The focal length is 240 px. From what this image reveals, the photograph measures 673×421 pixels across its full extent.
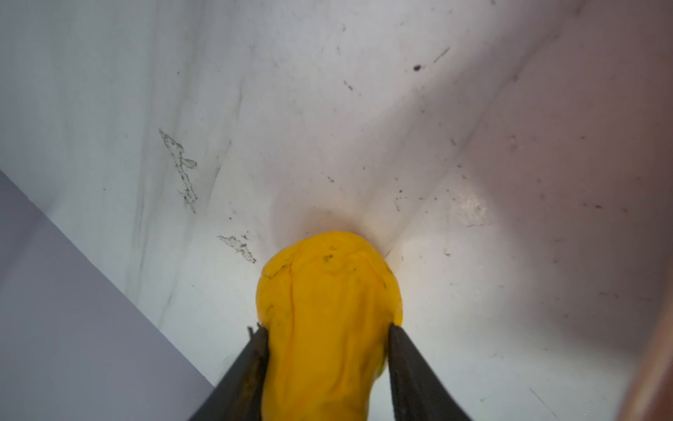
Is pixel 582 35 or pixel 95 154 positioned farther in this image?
pixel 95 154

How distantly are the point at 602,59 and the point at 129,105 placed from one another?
0.646ft

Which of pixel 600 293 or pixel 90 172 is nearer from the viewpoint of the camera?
pixel 600 293

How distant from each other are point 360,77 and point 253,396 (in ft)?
0.337

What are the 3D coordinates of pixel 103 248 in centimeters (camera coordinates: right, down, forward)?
(-19.8, 3.3, 20.5)

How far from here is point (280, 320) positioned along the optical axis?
86 mm

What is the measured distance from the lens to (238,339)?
207mm

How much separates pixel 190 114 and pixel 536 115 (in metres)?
0.146

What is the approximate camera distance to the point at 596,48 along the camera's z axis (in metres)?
0.066

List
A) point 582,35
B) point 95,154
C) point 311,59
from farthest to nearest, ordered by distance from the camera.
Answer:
point 95,154 > point 311,59 > point 582,35

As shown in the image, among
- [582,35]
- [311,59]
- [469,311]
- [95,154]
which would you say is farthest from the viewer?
[95,154]

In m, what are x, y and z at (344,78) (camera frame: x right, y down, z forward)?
(0.005, -0.047, 0.092)

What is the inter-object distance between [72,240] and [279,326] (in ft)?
0.827

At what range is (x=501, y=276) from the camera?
10.8cm

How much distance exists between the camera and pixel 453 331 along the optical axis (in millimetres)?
132

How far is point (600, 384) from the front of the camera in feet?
0.391

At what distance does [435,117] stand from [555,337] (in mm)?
118

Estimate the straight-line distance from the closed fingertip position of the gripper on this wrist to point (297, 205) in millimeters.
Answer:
63

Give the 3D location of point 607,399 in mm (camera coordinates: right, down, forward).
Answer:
(143, 92, 122)

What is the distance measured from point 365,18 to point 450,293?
0.394ft

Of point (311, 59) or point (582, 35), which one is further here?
point (311, 59)

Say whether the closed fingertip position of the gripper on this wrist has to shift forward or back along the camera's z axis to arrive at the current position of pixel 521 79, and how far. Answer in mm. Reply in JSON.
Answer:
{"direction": "back", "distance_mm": 19}

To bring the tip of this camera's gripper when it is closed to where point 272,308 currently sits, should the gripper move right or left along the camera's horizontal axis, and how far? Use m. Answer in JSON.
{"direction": "left", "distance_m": 0.022}

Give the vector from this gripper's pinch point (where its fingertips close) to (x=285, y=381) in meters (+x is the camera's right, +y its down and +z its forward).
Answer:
(-0.013, -0.001, -0.022)

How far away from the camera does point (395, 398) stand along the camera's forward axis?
0.202 ft

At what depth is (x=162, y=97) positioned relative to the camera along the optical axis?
120mm

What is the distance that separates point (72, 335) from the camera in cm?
23.6
